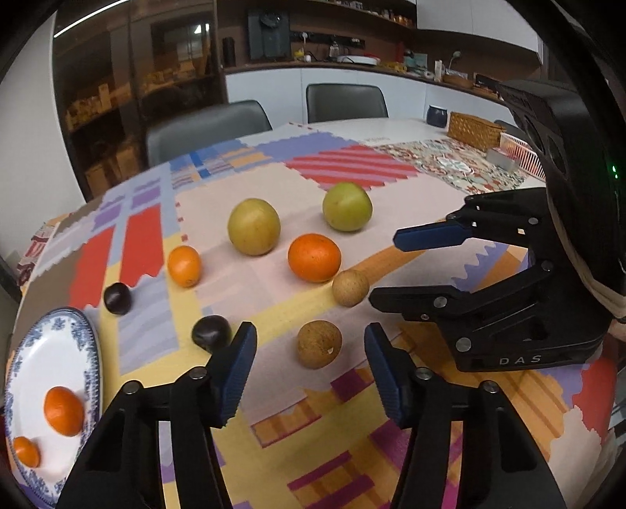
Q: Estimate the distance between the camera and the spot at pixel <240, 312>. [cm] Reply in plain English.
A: It's about 17.4 cm away.
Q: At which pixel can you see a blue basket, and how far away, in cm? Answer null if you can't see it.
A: null
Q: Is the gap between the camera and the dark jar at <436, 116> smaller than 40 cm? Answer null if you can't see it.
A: no
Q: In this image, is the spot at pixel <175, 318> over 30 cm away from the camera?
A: no
